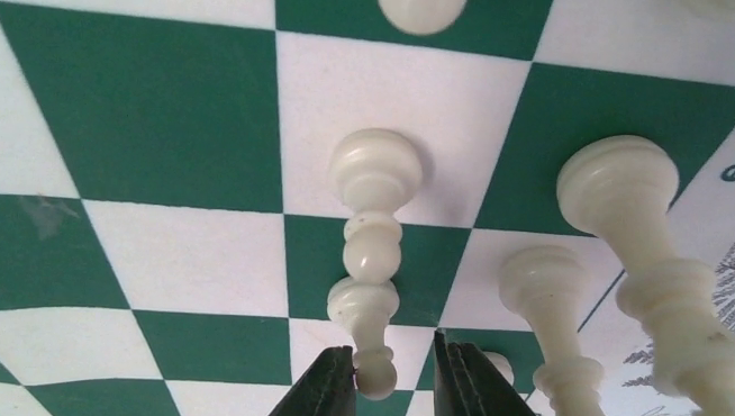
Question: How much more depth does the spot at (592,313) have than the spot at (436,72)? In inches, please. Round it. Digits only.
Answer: 2

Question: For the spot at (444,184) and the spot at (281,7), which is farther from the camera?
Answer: spot at (444,184)

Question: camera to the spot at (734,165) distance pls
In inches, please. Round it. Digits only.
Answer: 3

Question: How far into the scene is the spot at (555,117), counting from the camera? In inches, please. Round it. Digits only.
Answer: 3

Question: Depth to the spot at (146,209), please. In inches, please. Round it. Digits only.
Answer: 4

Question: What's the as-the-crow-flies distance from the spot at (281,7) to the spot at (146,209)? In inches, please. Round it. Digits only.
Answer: 2

